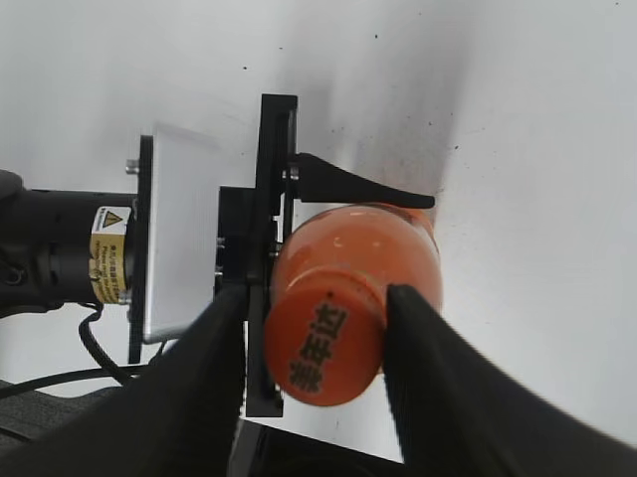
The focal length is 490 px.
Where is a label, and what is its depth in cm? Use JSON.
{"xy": [106, 273], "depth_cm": 21.9}
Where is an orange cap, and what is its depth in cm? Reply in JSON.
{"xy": [325, 323], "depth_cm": 11.3}
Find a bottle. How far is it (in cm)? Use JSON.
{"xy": [343, 305], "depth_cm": 11.3}
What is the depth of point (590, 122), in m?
0.32
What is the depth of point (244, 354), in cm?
11.5
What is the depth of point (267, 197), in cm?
22.5
